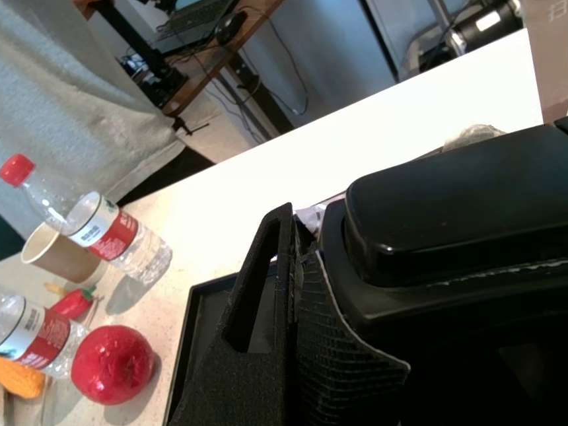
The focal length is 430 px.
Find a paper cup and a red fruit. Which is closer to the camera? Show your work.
Paper cup: at (51, 252), depth ~ 57.6 cm
Red fruit: at (112, 368), depth ~ 41.5 cm
Depths: 41.5 < 57.6
Closer: red fruit
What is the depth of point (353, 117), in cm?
52.1
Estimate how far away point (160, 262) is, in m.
0.554
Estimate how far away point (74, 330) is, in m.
0.496
